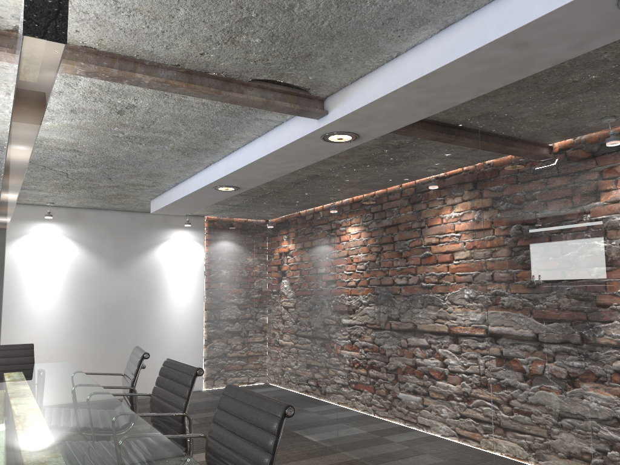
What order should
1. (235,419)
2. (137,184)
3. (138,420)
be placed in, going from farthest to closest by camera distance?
(137,184)
(138,420)
(235,419)

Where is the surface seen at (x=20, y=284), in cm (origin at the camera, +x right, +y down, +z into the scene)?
(-306, 55, 568)

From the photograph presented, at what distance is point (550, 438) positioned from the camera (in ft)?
8.35

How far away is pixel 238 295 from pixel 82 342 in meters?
1.83

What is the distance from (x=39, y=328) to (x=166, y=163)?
290 cm

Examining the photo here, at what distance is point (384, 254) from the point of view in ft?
12.1

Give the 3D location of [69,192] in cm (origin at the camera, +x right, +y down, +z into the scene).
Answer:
(-232, -38, 517)

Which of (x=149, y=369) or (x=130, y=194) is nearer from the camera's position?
(x=130, y=194)

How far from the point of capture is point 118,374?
11.5ft

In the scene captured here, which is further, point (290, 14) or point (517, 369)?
point (517, 369)

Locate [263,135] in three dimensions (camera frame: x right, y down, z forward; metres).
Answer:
(-0.29, -0.60, 3.34)

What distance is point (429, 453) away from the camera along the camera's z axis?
3219mm

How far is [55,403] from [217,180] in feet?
6.84

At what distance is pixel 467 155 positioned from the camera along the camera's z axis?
10.1 ft

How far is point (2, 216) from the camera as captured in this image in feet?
10.2

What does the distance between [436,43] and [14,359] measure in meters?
3.38

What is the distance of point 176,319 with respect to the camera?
649cm

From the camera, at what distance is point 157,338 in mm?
6349

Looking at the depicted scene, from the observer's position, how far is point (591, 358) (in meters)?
2.39

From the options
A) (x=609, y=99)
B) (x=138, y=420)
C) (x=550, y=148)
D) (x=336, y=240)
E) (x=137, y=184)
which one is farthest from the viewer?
(x=137, y=184)

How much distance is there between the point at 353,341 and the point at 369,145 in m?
1.42

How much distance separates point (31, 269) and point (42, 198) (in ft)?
2.77

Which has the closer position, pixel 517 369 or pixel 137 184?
pixel 517 369
